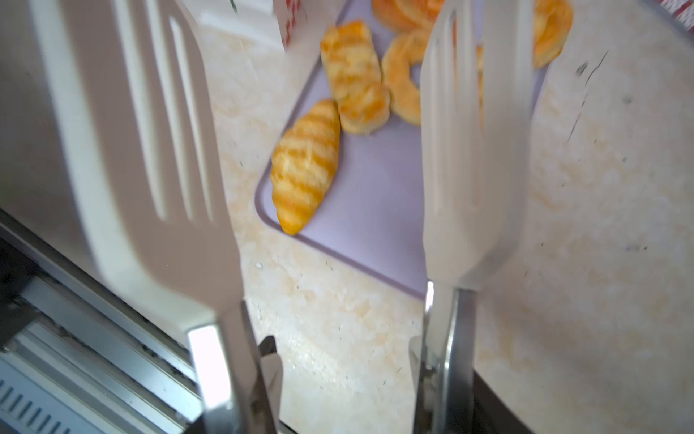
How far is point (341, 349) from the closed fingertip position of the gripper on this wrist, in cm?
19.8

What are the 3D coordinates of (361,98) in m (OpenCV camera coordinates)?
(0.010, -0.110, 0.254)

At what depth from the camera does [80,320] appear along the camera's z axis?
0.246 m

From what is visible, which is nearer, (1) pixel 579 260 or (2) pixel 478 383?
(2) pixel 478 383

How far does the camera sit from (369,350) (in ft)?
0.893

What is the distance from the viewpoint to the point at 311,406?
26.1cm

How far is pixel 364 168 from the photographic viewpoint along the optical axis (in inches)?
11.36

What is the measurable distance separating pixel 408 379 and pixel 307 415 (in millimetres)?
115

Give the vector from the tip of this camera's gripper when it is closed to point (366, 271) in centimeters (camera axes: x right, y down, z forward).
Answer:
(1.8, 1.2, 18.1)

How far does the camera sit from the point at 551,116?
12.66 inches

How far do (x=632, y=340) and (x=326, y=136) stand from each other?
44.1 cm

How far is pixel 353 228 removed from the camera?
0.920 ft

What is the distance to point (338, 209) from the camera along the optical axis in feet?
0.923

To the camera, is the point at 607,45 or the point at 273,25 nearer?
the point at 273,25

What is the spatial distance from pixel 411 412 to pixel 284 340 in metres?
0.160

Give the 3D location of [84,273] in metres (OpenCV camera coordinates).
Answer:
(-0.278, 0.060, 0.253)

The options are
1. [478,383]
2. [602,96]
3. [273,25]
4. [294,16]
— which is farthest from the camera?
[602,96]

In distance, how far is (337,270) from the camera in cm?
27.7

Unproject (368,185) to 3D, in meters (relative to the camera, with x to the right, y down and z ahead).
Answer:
(0.020, -0.029, 0.287)

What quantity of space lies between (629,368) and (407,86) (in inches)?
16.60

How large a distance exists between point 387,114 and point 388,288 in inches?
7.20

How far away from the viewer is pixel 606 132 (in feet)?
1.076

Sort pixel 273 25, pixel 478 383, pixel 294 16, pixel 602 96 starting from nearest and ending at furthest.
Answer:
pixel 478 383 < pixel 273 25 < pixel 294 16 < pixel 602 96

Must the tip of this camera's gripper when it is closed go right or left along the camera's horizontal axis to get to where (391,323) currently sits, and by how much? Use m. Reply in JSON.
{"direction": "right", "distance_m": 0.046}

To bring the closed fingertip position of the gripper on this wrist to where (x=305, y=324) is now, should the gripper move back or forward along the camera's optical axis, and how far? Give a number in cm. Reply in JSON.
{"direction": "forward", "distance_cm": 17.4}

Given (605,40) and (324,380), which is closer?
(324,380)

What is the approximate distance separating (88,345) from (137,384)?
61mm
